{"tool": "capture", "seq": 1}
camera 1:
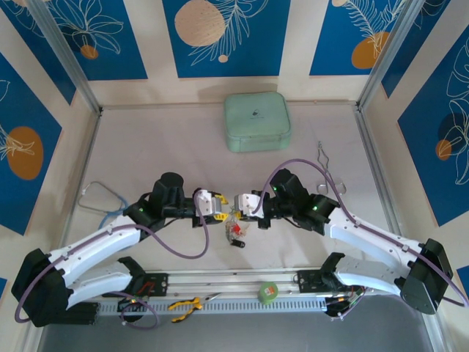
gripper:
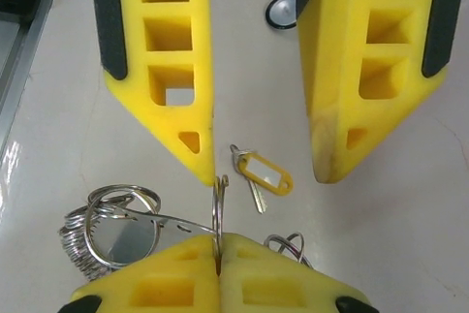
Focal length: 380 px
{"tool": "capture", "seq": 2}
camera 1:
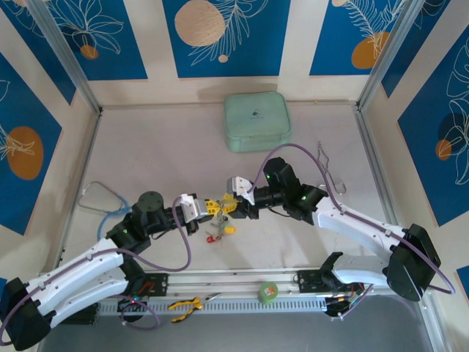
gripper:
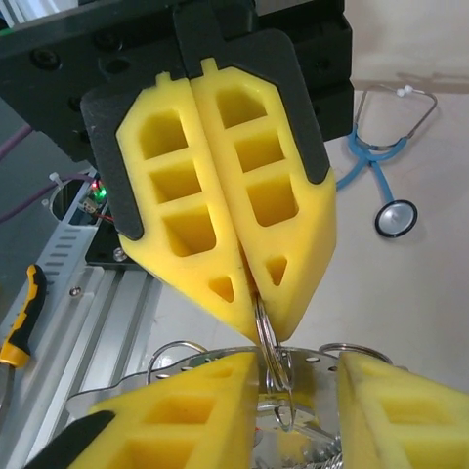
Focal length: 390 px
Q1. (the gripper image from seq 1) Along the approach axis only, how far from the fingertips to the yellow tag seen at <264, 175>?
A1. 18.7 cm in the pointing direction.

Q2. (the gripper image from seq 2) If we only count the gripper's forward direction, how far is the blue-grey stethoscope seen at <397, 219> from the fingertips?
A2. Approximately 29.6 cm.

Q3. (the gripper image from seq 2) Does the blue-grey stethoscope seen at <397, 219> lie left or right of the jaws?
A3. Right for the blue-grey stethoscope seen at <397, 219>.

